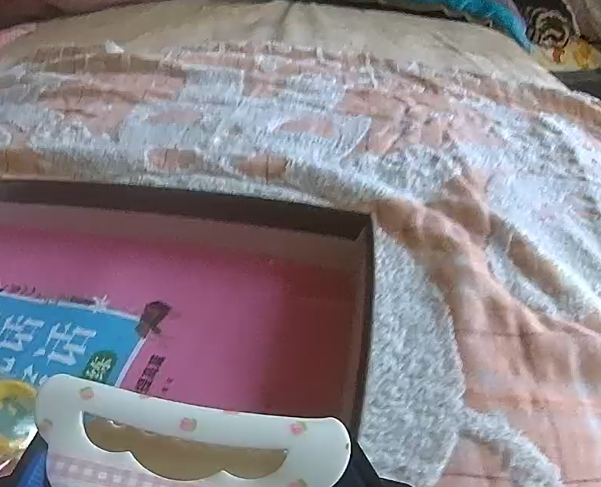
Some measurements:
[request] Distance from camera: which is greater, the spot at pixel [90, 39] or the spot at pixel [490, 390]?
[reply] The spot at pixel [90, 39]
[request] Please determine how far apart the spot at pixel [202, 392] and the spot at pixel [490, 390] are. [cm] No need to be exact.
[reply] 13cm
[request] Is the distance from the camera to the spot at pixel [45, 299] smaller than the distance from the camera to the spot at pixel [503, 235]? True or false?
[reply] True
